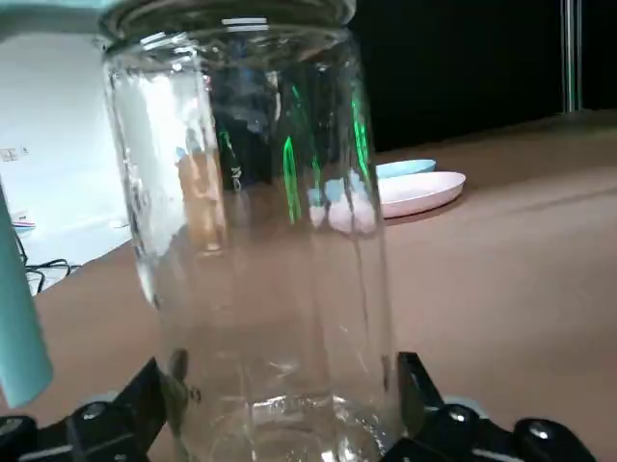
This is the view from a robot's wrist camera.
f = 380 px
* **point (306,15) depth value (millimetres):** 77
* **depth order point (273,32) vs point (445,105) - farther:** point (445,105)
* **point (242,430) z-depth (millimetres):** 89
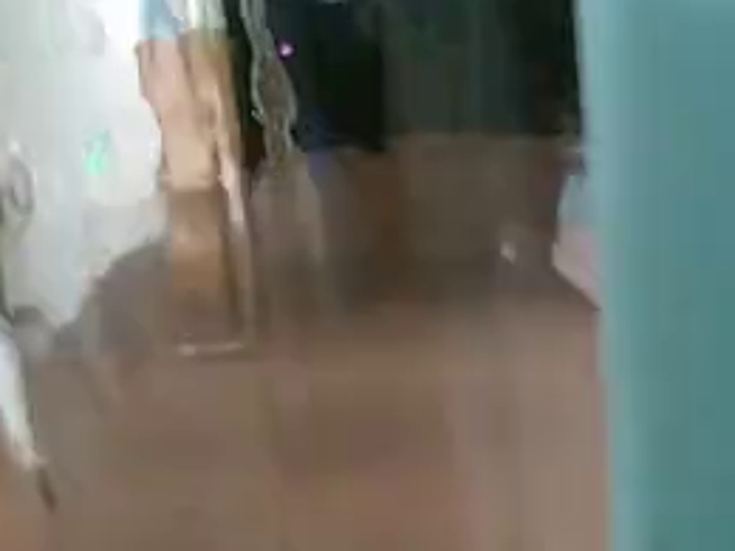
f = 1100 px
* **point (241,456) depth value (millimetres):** 114
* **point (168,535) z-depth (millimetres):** 117
